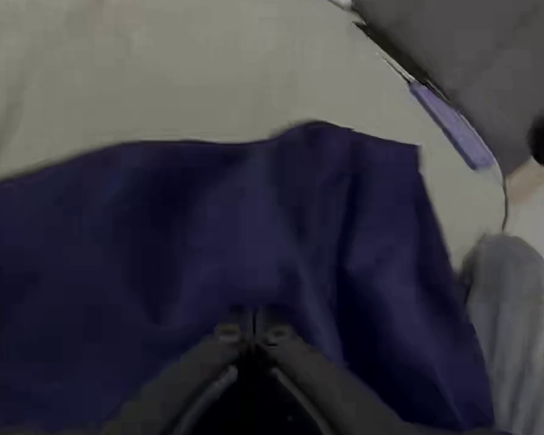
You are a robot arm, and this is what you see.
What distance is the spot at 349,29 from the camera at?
51.1 cm.
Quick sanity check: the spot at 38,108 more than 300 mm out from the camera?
No.
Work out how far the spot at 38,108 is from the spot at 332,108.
28.3 cm.
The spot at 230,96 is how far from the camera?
29.5 cm.
